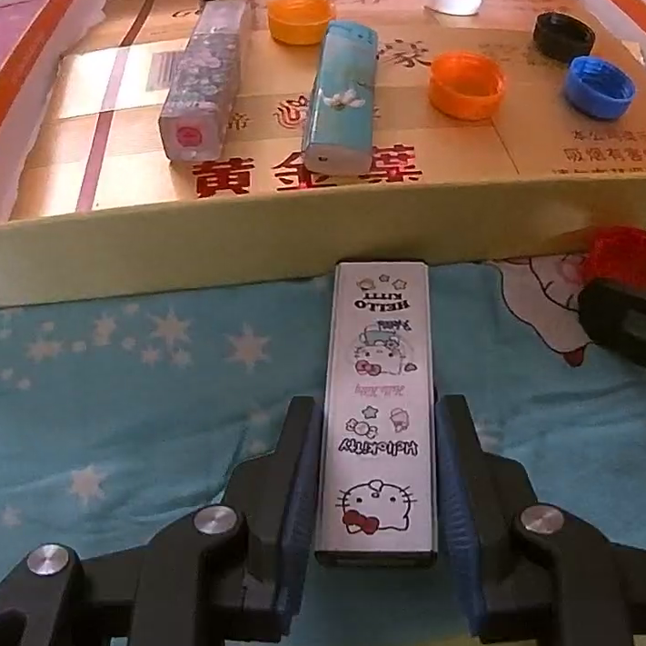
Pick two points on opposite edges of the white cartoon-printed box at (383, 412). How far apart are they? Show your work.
True span ≈ 2.3 cm
Edge pixels: (324, 412), (431, 412)
Span in pixels = 431 - 324 = 107 px
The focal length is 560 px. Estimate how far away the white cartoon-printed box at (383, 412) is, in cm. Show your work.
Distance from the camera = focal length * true span / span in pixels = 560 * 2.3 / 107 = 12.0 cm
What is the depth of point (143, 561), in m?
0.07
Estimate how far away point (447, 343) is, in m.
0.14
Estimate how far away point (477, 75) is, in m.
0.21
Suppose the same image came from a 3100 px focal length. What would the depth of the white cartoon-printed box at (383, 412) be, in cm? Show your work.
Distance from the camera = focal length * true span / span in pixels = 3100 * 2.3 / 107 = 66.6 cm
